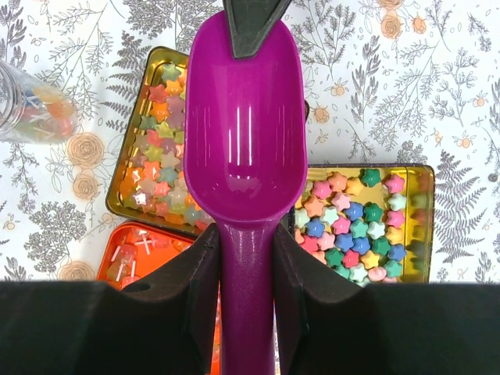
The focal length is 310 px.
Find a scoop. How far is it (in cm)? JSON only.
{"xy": [245, 159], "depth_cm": 16.9}
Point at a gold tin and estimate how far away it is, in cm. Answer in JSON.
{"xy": [419, 176], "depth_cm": 36.9}
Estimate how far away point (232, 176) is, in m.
0.167
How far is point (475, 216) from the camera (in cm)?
42.5
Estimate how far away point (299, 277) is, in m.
0.083
